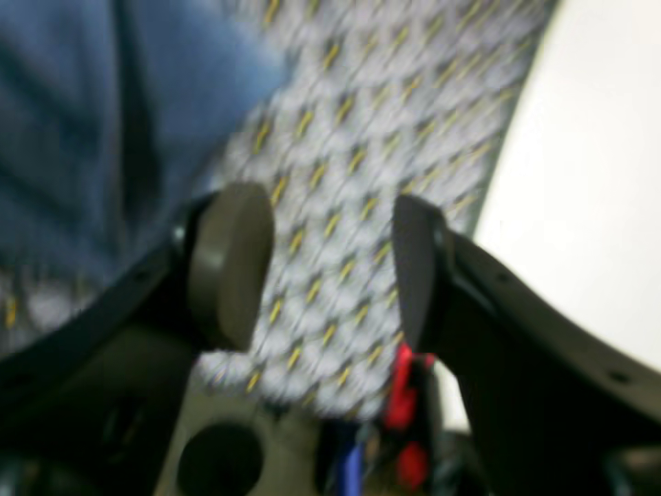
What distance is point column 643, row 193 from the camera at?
About 39.0 cm.

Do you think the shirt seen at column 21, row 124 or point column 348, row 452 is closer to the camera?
The shirt seen at column 21, row 124.

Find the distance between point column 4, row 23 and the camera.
About 13.8 cm.

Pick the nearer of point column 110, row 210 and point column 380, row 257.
Point column 110, row 210.

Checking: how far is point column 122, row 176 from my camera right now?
About 16.8 cm.

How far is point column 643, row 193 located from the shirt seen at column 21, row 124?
About 50.8 cm.

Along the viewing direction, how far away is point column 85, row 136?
About 16.0 cm.

